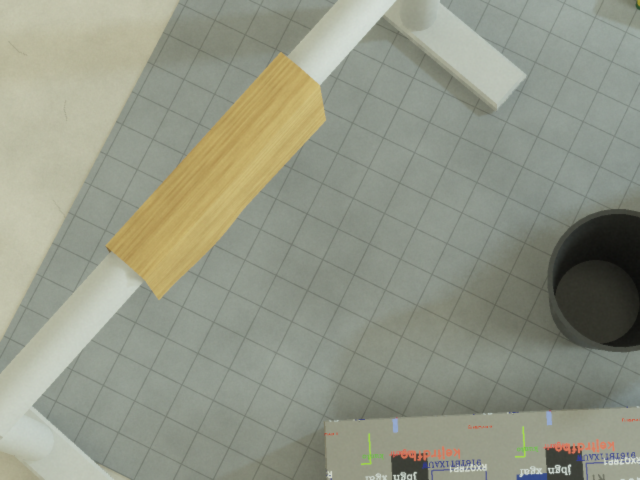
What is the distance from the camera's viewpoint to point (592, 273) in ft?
3.84

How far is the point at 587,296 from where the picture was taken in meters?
1.17

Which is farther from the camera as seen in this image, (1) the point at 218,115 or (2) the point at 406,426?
(1) the point at 218,115

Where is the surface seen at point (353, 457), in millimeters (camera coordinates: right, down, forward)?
(20, 131, 1100)

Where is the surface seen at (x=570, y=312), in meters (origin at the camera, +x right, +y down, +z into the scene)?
(0.160, 0.046, 1.165)

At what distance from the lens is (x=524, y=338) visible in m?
1.17

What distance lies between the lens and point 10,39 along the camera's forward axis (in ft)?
3.95

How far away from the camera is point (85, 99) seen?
1195mm

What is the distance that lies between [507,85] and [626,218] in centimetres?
14.2

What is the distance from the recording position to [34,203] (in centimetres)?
118.4

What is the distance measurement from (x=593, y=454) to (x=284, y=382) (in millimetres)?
201

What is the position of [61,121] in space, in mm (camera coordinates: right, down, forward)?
(-169, -77, 1193)

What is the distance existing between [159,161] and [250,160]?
20.3 centimetres

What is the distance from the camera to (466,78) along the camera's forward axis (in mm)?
1184

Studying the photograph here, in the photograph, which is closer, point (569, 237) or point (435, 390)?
point (569, 237)

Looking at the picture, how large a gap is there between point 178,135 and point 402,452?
25.8 centimetres

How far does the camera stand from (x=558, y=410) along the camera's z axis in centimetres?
110.4

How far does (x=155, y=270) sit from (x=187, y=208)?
3.8 centimetres

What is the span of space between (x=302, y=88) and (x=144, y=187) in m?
0.21

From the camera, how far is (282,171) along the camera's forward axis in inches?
46.68
